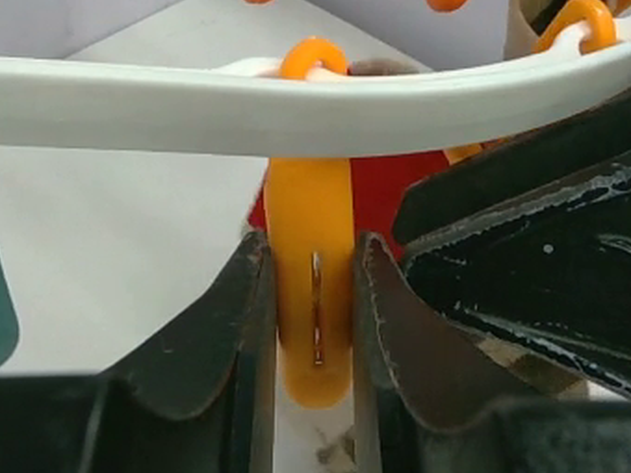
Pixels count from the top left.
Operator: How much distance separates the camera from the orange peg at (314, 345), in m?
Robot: I'd estimate 0.134m.
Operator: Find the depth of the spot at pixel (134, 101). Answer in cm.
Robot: Close to 10.0cm.
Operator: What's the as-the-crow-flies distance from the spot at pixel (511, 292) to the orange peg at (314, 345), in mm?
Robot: Best guess: 36mm.
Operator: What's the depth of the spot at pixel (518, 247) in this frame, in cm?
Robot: Its depth is about 12.5cm.
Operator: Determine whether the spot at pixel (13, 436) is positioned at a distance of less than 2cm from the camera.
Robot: No.
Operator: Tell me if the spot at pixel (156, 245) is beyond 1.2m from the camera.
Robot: No.
